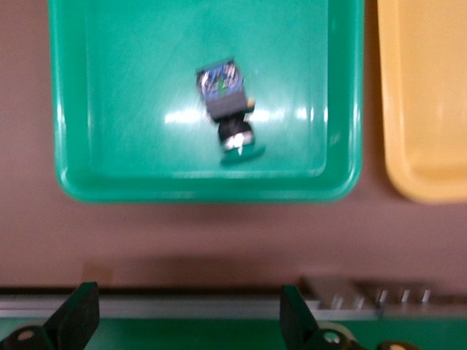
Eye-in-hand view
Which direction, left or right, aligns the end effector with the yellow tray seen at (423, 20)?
right
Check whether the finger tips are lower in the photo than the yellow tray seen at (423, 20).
yes
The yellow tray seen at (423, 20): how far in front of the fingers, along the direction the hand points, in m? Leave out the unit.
0.110
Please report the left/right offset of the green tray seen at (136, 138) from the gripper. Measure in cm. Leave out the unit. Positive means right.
-5.6
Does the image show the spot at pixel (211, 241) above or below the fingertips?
above
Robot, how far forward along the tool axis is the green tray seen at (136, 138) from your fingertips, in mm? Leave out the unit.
125
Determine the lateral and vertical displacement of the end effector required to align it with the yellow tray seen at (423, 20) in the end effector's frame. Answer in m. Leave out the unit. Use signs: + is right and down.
[0.186, -0.180]
